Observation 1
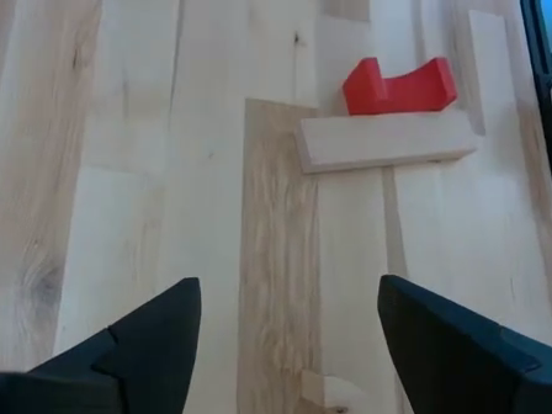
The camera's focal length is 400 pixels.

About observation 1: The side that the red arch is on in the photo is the right.
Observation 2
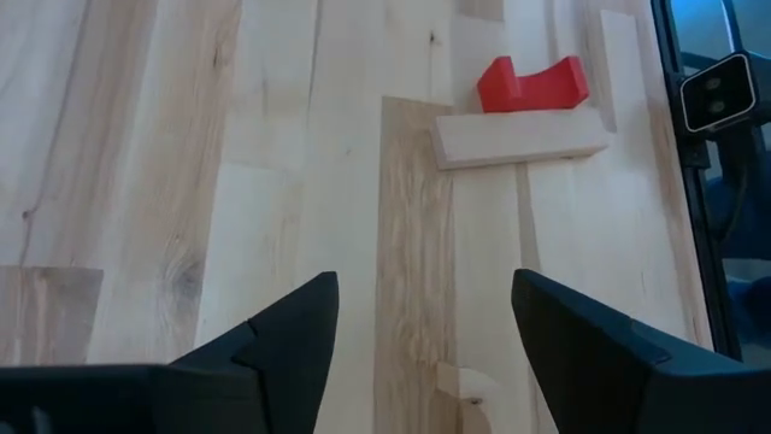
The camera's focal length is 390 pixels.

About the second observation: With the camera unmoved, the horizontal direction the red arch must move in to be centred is left.
